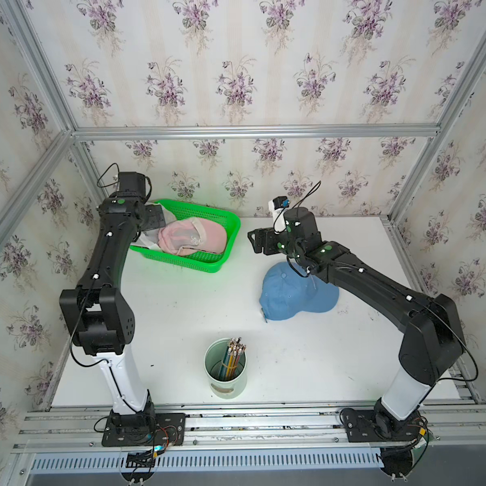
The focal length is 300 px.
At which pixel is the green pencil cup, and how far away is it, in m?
(233, 388), 0.787 m
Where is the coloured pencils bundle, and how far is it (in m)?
(236, 348), 0.699 m
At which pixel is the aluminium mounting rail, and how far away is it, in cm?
(259, 427), 75.8 cm
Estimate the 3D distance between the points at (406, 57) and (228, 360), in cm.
96.0
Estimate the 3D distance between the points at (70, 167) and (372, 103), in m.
1.004
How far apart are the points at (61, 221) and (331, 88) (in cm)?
93.7
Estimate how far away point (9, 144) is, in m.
0.733
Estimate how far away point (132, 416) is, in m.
0.633
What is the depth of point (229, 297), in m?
0.995
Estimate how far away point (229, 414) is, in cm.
77.6
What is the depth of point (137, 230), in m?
0.645
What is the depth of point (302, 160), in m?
1.090
